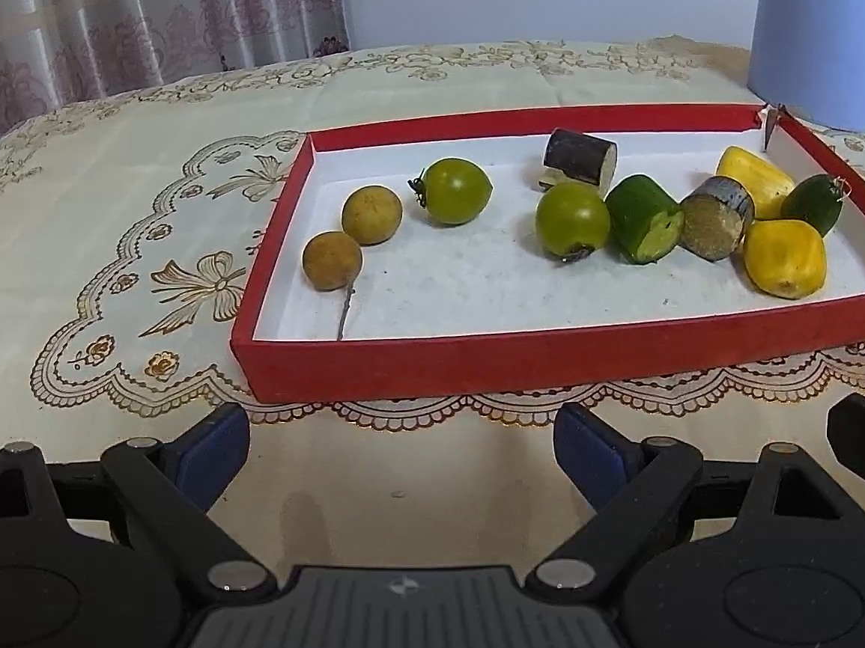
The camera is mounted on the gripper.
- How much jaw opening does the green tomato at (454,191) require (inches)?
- ~1.4 in
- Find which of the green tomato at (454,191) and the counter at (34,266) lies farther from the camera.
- the counter
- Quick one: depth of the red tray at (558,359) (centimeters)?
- ~18.8 cm
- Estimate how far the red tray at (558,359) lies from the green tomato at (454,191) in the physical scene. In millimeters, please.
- ~116 mm
